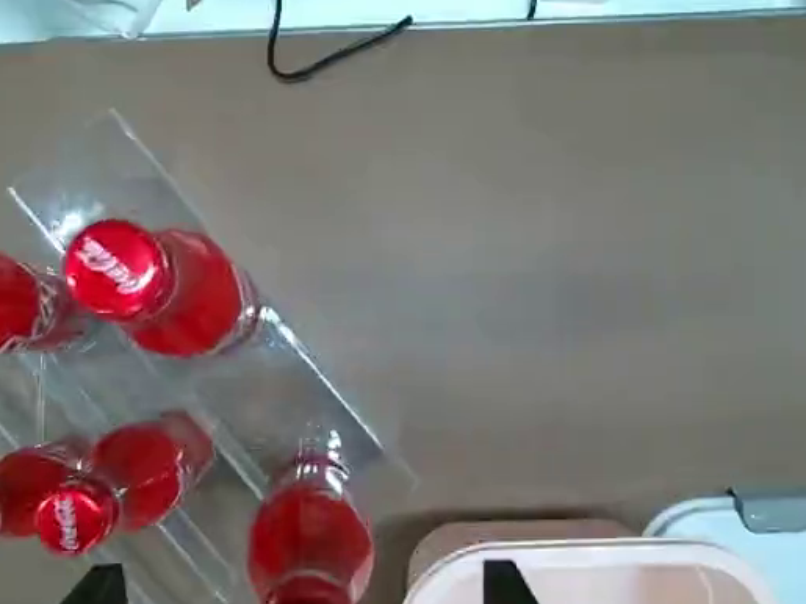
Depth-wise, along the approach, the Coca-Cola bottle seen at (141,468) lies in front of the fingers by 13 centimeters.
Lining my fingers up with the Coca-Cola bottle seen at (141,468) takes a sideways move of 9 centimeters to the left.
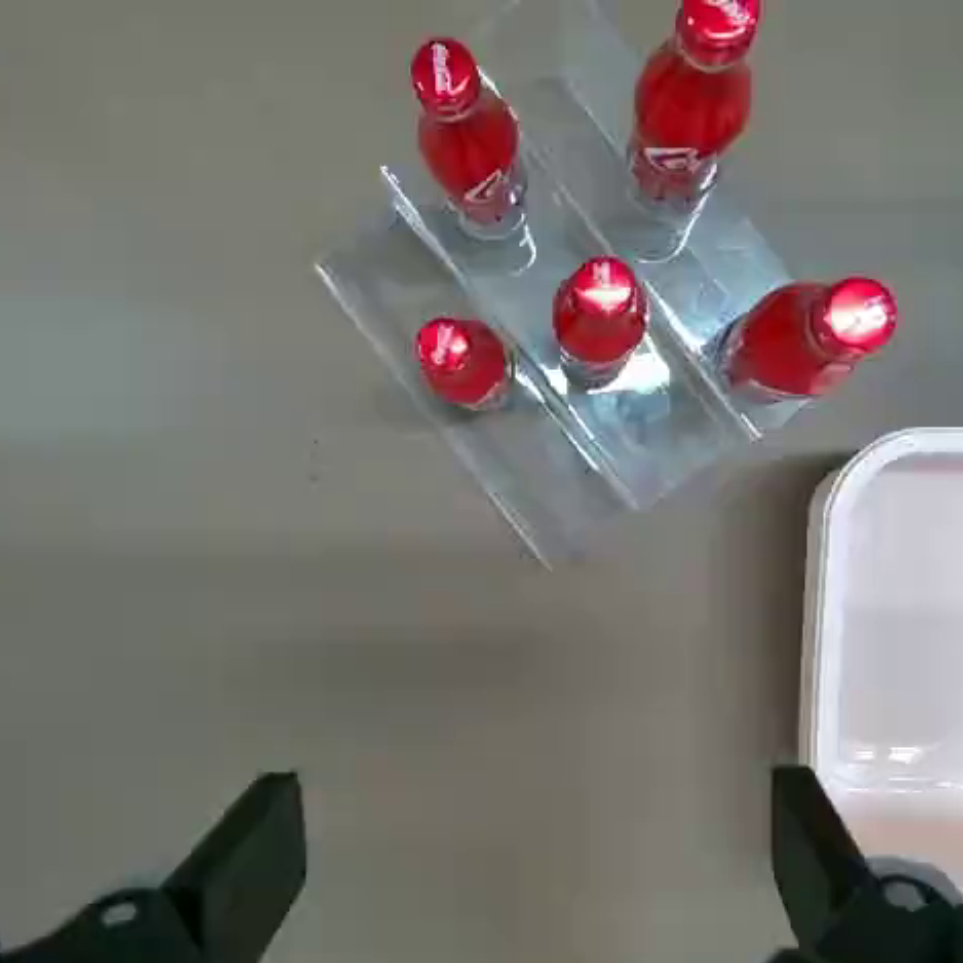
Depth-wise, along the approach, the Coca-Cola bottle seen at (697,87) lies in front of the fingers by 19 centimeters.
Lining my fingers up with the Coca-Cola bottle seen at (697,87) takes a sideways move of 5 centimeters to the right.
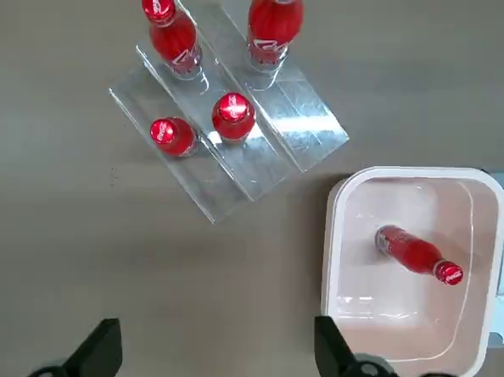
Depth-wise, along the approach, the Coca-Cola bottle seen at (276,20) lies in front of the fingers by 16 centimeters.
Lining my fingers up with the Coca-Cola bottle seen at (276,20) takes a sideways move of 4 centimeters to the right.
